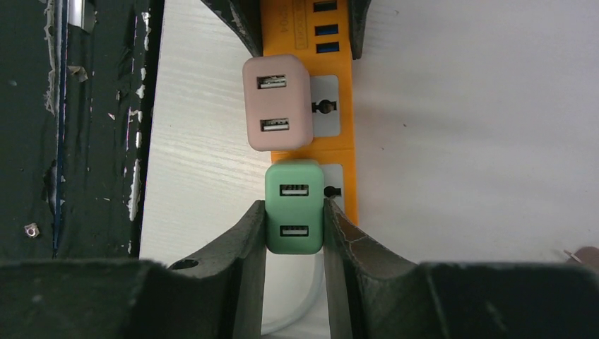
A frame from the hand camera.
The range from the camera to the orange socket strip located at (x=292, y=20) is 17 centimetres.
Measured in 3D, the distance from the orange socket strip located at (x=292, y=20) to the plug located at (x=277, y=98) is 6 centimetres.
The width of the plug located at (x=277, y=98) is 3 centimetres.
